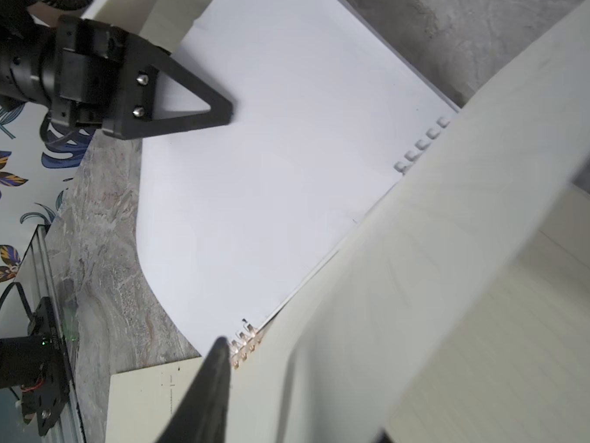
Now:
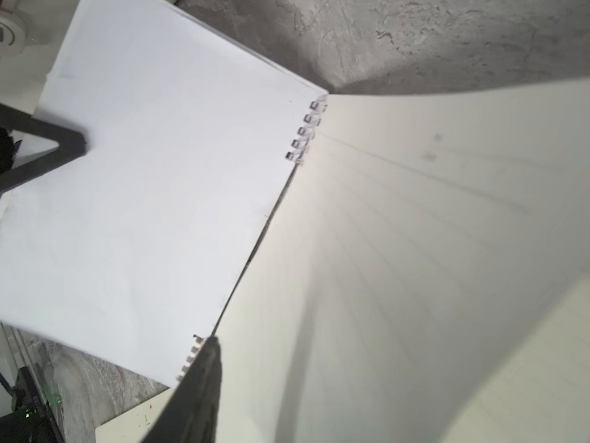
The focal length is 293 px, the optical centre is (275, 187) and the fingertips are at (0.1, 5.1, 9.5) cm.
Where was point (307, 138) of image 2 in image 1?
[422, 152]
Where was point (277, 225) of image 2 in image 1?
[360, 234]
